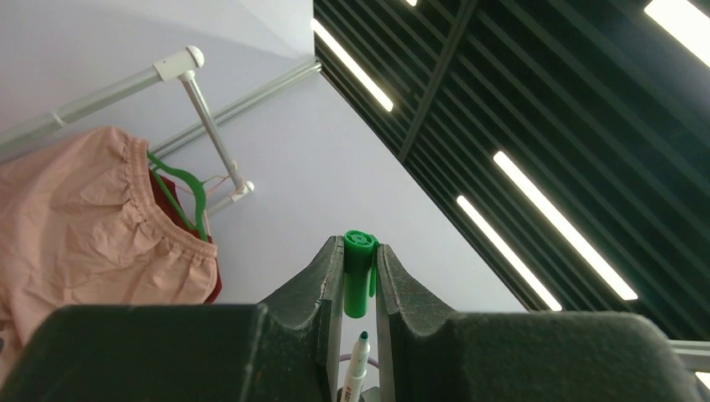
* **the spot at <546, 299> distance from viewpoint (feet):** 9.4
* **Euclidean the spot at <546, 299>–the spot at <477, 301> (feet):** 7.6
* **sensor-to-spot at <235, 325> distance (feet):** 0.1
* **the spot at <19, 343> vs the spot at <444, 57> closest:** spot at <19, 343>
